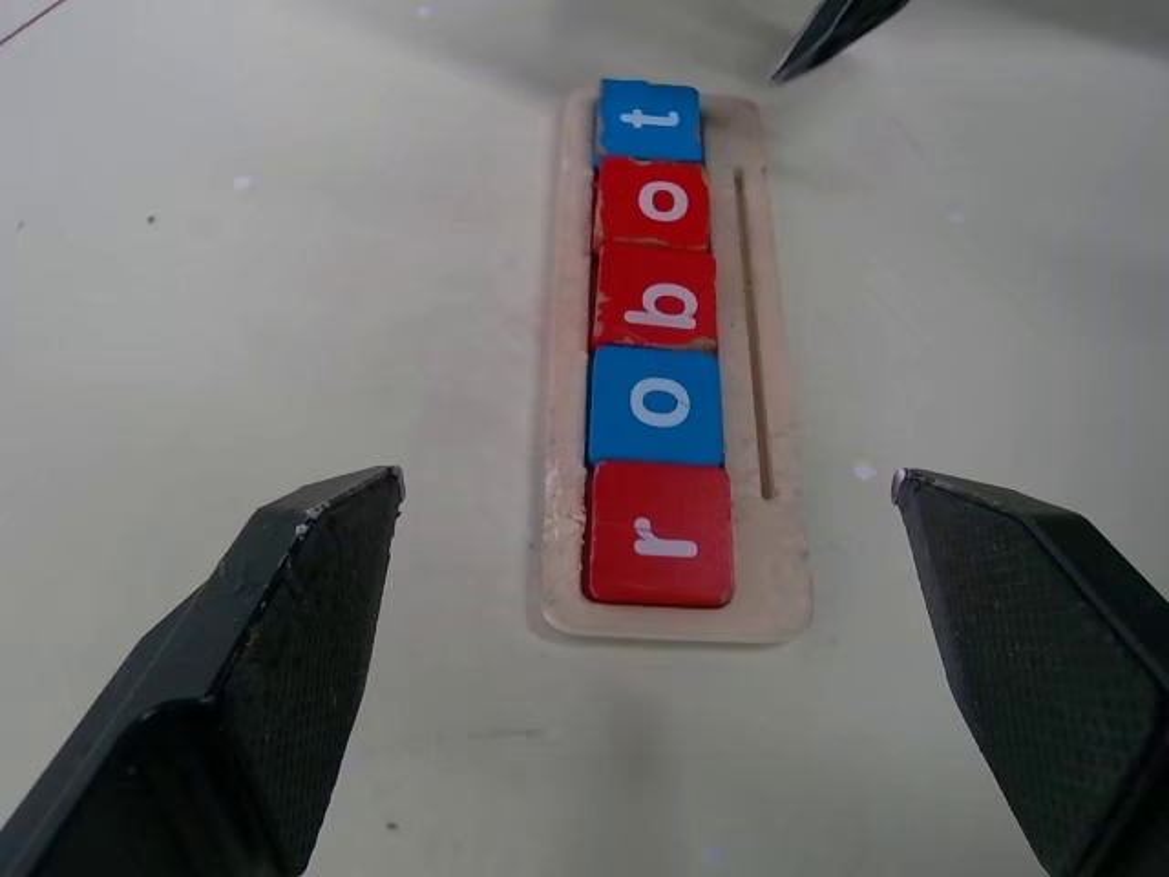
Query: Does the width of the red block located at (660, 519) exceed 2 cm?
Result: yes
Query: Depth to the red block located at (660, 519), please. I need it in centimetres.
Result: 15 cm
